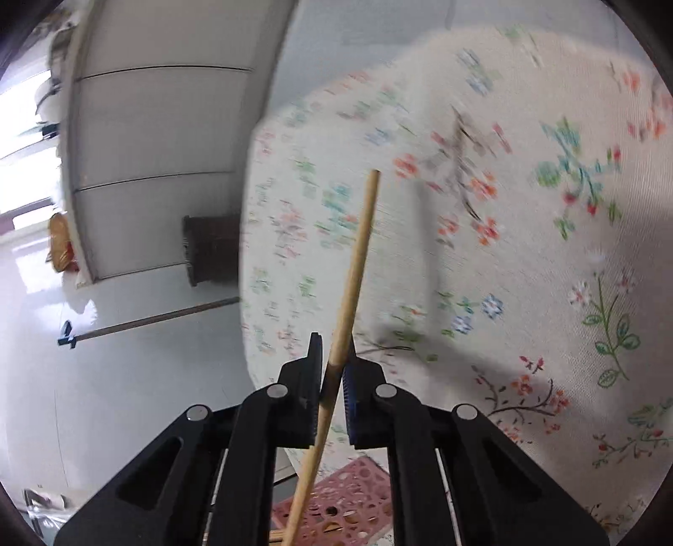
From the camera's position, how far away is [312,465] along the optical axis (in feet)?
0.301

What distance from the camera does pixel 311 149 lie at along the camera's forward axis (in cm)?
16.2

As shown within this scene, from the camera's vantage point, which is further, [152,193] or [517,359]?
[152,193]

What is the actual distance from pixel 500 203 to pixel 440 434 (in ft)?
0.276

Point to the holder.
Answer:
(340, 504)

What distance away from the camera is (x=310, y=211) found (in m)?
0.174

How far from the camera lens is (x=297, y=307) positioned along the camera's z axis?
0.214 m

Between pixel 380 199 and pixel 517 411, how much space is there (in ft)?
0.402

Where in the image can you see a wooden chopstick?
[356, 269]

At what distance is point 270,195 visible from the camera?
21.7cm

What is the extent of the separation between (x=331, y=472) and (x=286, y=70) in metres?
1.006

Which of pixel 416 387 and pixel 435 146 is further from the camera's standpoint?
pixel 416 387

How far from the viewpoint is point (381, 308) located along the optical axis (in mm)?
137

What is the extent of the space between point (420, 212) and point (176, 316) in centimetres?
73.8

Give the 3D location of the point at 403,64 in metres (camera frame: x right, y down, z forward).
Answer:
(0.039, -0.116, 0.101)

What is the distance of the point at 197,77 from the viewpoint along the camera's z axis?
0.570 meters

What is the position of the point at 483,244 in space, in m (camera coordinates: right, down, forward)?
(0.060, -0.014, 0.090)

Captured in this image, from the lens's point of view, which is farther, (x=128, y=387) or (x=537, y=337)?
(x=128, y=387)

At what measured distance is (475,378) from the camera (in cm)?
10.1
